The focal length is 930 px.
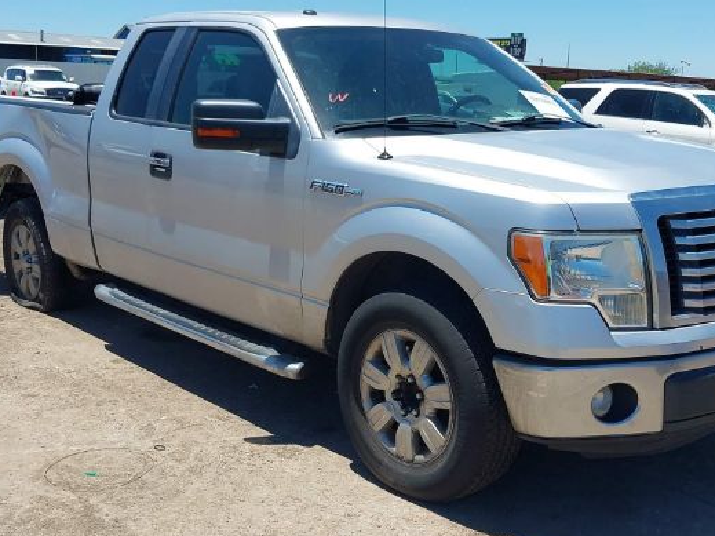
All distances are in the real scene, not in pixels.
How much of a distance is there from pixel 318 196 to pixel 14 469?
1813mm

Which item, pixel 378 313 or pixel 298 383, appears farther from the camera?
pixel 298 383

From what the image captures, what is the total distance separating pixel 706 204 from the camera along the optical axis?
3.45 m

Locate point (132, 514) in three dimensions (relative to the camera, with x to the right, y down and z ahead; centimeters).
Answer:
(-90, 99, 383)

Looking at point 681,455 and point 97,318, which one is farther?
point 97,318

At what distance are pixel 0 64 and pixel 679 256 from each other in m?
51.6

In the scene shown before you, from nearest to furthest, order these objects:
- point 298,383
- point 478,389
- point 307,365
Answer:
point 478,389, point 307,365, point 298,383

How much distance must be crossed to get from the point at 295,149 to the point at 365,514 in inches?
64.8

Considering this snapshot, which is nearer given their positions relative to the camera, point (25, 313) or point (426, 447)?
point (426, 447)

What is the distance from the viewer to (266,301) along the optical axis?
453cm

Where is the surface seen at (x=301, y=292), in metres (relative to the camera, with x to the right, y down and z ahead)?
(-0.26, 0.11, 4.32)

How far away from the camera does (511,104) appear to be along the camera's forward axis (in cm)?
483

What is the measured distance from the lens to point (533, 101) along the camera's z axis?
4.95 meters

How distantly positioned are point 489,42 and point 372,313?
2.27 m

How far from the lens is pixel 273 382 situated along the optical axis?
18.0ft

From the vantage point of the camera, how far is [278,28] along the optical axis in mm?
4656

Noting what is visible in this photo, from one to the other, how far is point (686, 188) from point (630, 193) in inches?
11.1

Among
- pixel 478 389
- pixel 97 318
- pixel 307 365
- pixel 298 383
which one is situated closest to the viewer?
pixel 478 389

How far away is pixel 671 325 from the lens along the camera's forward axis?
3328 mm

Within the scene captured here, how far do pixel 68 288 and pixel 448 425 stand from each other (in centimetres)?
388

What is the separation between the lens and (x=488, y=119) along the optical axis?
15.2 ft

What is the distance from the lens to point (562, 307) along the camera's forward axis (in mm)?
3288

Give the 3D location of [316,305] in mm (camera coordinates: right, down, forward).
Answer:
(-185, 168, 4254)
